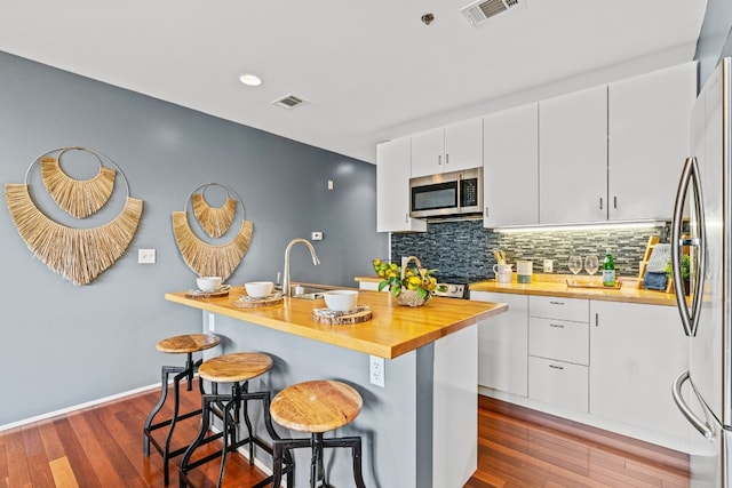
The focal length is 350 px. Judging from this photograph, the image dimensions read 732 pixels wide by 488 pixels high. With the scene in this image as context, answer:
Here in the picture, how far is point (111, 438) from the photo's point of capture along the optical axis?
221 cm

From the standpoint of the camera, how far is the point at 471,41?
2.14 m

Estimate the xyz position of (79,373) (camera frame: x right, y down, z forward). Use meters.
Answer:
(-2.14, 0.97, 2.59)

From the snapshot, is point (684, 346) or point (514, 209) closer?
point (684, 346)

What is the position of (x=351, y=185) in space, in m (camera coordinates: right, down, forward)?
(-0.20, -0.83, 4.93)

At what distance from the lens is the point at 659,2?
1793 mm

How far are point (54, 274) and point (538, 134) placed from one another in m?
3.85

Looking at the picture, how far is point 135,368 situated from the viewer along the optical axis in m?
2.86

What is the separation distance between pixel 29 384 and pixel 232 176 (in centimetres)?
223

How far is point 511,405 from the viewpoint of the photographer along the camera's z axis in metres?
2.67

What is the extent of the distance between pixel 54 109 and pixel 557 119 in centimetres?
378

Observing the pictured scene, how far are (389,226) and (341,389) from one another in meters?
2.64

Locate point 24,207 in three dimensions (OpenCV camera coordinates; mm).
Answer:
(-2312, -248, 2352)

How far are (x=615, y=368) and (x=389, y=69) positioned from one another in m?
2.53

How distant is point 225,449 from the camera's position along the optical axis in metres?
1.56

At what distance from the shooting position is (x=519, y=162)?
2.97 m

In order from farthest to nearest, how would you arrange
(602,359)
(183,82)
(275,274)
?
1. (275,274)
2. (183,82)
3. (602,359)

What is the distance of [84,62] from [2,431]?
8.31ft

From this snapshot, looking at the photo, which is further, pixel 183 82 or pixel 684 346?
pixel 183 82

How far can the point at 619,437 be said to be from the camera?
7.27 feet

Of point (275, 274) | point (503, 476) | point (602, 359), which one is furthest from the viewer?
point (275, 274)

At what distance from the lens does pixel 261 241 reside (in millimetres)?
3766

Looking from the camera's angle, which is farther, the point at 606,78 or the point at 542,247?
the point at 542,247
